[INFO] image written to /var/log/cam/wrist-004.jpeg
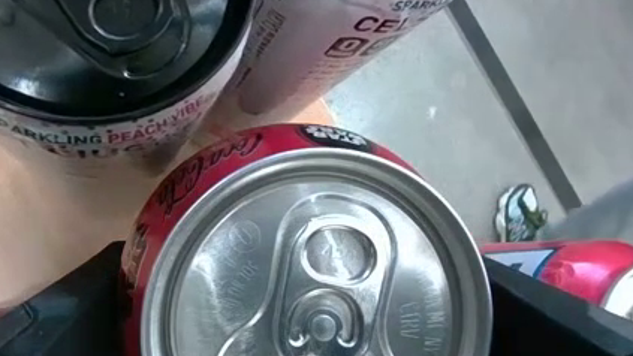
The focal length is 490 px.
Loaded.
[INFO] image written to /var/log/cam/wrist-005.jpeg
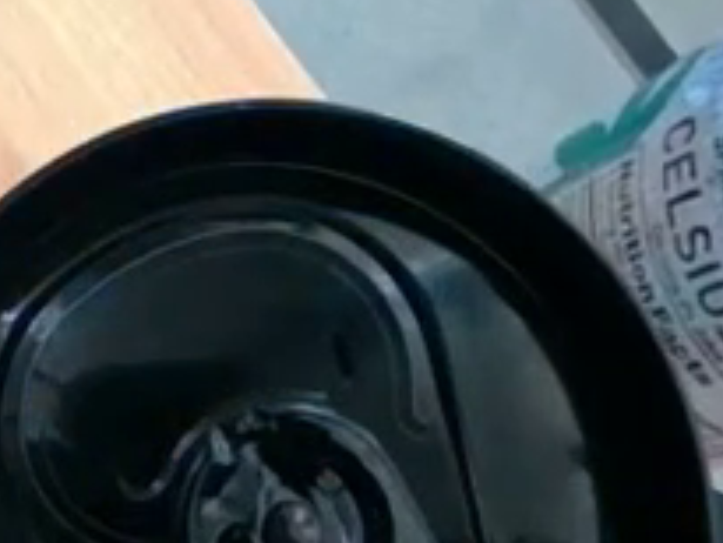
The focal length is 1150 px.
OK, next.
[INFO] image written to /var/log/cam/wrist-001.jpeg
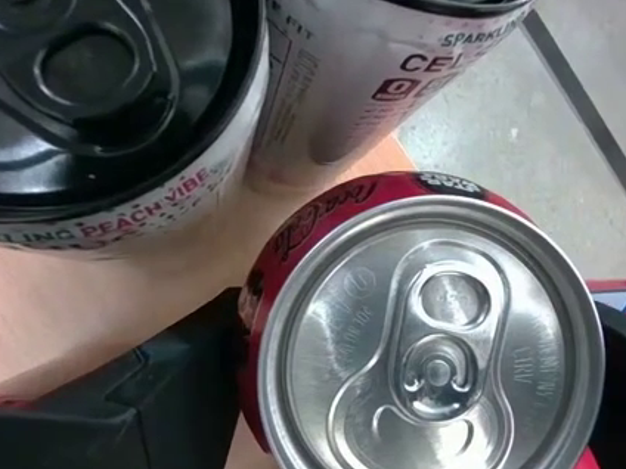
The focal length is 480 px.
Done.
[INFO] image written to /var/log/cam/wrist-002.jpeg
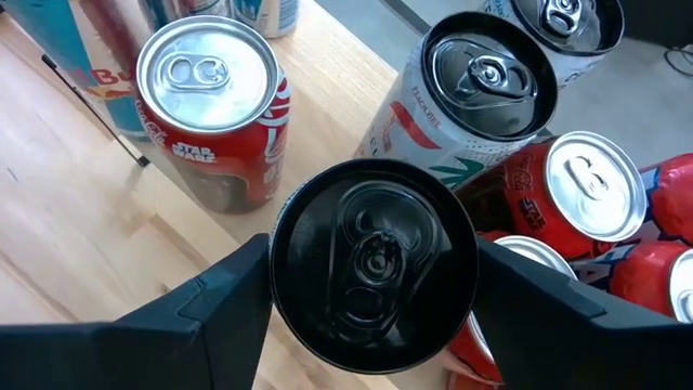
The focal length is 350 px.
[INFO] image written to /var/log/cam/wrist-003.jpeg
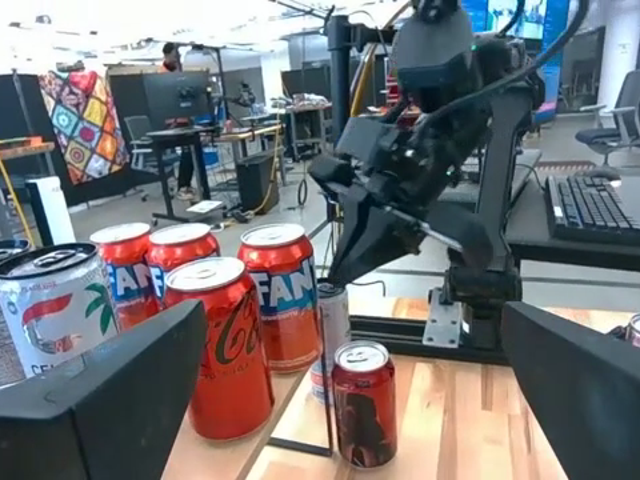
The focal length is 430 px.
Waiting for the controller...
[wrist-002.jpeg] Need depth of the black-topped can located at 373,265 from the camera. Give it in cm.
The black-topped can located at 373,265 sits 9.2 cm from the camera.
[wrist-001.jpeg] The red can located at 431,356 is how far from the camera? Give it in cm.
The camera sees the red can located at 431,356 at a depth of 7.2 cm.
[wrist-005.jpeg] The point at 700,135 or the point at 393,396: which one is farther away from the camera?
As for the point at 700,135 and the point at 393,396, the farther away is the point at 700,135.
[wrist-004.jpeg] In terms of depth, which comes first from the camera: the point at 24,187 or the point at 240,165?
Between the point at 24,187 and the point at 240,165, the one more in the foreground is the point at 240,165.
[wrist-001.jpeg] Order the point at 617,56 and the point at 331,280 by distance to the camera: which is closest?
Measured from the camera, the closer of the point at 617,56 and the point at 331,280 is the point at 331,280.
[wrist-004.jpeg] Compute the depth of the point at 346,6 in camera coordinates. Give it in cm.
From the lens, the point at 346,6 is about 9.4 cm away.
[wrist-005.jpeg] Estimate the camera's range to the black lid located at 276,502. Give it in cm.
The estimated depth of the black lid located at 276,502 from the camera is 6.9 cm.
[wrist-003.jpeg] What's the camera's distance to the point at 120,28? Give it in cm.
The range from the camera to the point at 120,28 is 501.8 cm.
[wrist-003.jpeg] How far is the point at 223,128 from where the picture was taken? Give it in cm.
Looking through the camera, the point at 223,128 is about 476.2 cm away.
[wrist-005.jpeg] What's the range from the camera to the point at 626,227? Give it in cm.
The point at 626,227 lies at roughly 15.1 cm from the camera.
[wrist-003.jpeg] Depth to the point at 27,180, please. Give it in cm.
The point at 27,180 lies at roughly 220.2 cm from the camera.
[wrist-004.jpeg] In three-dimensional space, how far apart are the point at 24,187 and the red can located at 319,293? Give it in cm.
Going straight from the point at 24,187 to the red can located at 319,293 covers 17.4 cm.
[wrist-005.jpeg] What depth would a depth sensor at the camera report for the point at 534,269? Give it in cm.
From where the picture was taken, the point at 534,269 is about 7.8 cm away.
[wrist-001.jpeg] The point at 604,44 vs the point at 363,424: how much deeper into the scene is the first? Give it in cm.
The distance from the camera to the point at 604,44 exceeds that to the point at 363,424 by 141.8 cm.
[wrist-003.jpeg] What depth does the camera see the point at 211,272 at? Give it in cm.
The camera is separated from the point at 211,272 by 29.7 cm.
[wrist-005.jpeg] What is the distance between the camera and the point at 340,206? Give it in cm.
Looking through the camera, the point at 340,206 is about 7.6 cm away.
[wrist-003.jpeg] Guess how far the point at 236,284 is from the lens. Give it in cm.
Along the camera's viewing axis, the point at 236,284 is 28.6 cm out.
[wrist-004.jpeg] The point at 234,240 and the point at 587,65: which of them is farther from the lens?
Between the point at 234,240 and the point at 587,65, the more distant from the lens is the point at 587,65.
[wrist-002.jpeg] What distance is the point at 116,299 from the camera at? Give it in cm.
The point at 116,299 is at a depth of 34.4 cm.
